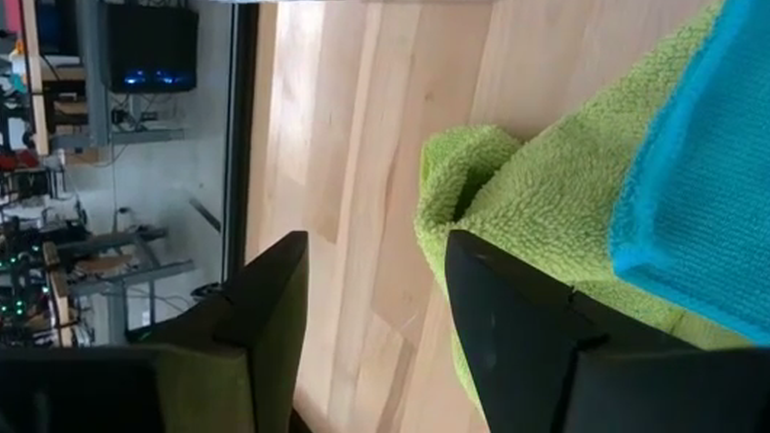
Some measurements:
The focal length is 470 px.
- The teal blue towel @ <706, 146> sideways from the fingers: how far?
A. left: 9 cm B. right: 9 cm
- B
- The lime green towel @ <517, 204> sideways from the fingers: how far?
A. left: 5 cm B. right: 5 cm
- B
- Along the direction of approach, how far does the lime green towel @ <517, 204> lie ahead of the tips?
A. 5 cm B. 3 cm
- A
